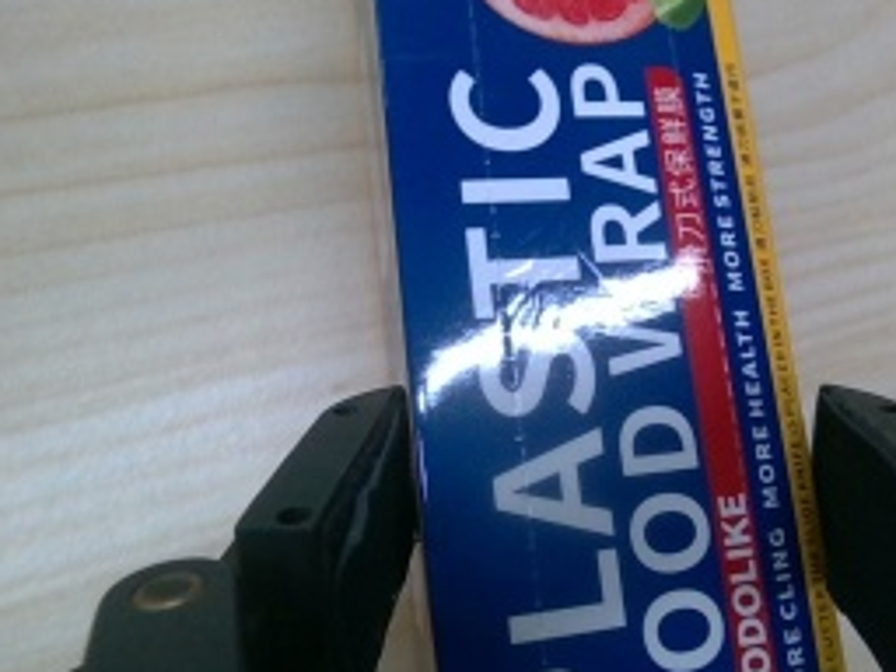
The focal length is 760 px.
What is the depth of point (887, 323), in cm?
16.8
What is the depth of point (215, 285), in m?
0.13
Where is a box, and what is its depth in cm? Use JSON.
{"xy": [635, 621], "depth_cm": 8.5}
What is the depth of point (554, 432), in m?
0.09
